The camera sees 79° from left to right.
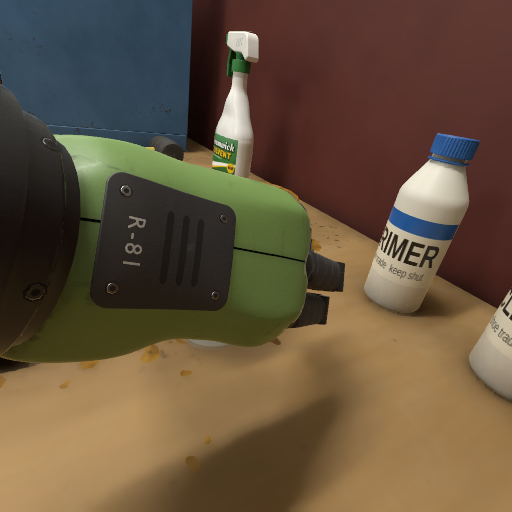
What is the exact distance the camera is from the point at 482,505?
0.17m

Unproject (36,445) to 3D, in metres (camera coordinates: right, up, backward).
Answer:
(-0.115, -0.100, -0.162)

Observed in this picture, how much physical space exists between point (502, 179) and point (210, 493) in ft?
1.33

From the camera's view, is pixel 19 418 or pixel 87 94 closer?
pixel 19 418

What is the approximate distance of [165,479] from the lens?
0.16 metres

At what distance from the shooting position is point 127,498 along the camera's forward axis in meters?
0.15

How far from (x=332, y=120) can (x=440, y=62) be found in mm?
186

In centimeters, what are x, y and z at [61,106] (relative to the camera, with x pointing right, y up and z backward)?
(-44.4, 34.2, -70.5)

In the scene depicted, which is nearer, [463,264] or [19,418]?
[19,418]

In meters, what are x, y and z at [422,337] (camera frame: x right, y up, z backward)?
(0.157, -0.077, -0.291)

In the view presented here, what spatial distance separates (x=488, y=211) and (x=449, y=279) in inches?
3.79

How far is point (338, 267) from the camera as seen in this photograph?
0.17 meters

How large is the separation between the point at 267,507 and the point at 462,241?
0.37 meters

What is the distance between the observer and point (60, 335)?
0.07 m

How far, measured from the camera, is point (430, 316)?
32.5cm

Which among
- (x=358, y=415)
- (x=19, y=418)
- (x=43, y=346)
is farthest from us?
(x=358, y=415)

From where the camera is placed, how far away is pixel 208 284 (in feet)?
0.31

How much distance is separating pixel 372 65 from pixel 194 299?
20.24 inches

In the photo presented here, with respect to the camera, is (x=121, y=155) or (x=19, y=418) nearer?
(x=121, y=155)

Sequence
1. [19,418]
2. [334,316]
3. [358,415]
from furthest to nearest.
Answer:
[334,316]
[358,415]
[19,418]

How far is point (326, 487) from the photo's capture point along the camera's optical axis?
0.541ft

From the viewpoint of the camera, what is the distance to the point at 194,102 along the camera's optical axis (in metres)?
1.06

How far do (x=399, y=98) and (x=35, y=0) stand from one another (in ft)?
2.35
